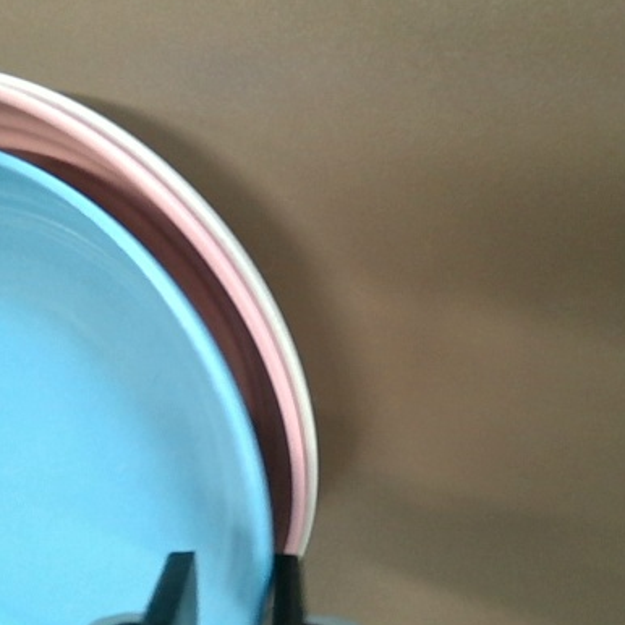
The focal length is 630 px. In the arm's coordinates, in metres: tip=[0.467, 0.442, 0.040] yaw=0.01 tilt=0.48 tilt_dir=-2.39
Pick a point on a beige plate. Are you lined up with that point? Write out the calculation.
Beige plate: at (269, 323)
Going straight down, the gripper lands at: (244, 576)
Offset right in the image ≈ 0.002 m
Offset up in the image ≈ 0.068 m
Image right, in the arm's axes = (cos(yaw), sin(yaw)) = (cos(0.01), sin(0.01)) = (1.000, 0.010)
Image up, in the arm's axes = (-sin(yaw), cos(yaw)) = (-0.010, 1.000)
Move = offset right × image right + offset up × image up = 0.002 × (1.000, 0.010) + 0.068 × (-0.010, 1.000) = (0.001, 0.068) m
New position = tip + move = (0.467, 0.442) + (0.001, 0.068) = (0.468, 0.510) m
Distance to move = √(0.001² + 0.068²) = 0.068 m
Lined up (within 0.02 m)? 0.068 ≥ 0.02, so no
